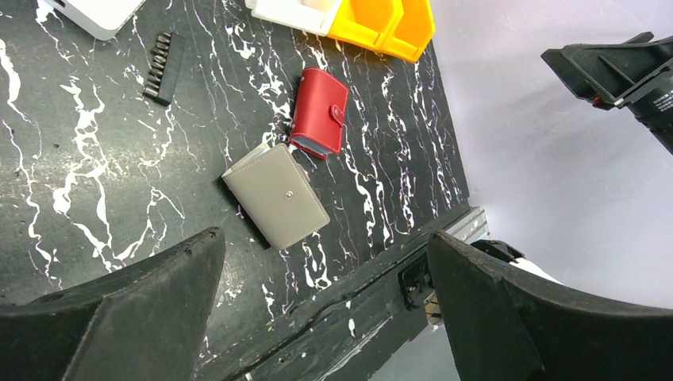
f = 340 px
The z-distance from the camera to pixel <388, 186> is 58.6 cm.
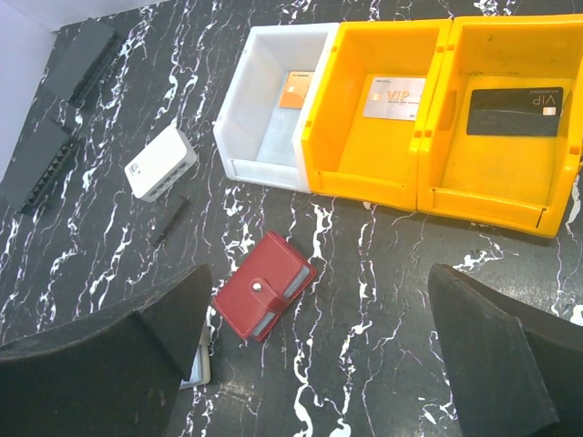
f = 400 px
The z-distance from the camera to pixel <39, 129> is 75.2 cm.
